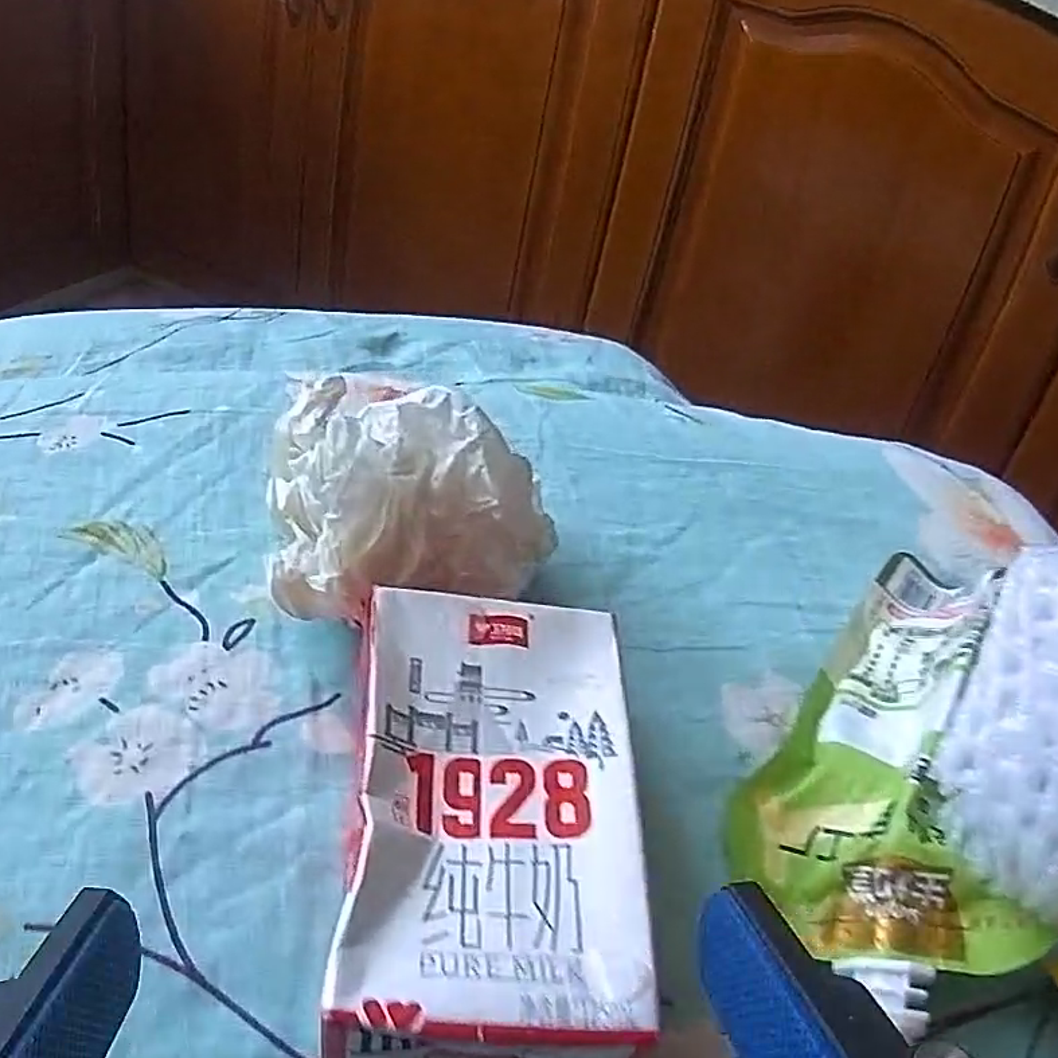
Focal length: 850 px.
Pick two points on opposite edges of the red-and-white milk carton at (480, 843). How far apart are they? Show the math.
Physical size ≈ 4.8 cm
Edge pixels: (355, 833), (643, 857)
Size in pixels = √((643 − 355)² + (857 − 833)²) = 289 px
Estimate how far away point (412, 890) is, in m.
0.130
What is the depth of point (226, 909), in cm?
15.8
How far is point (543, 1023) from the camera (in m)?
0.116
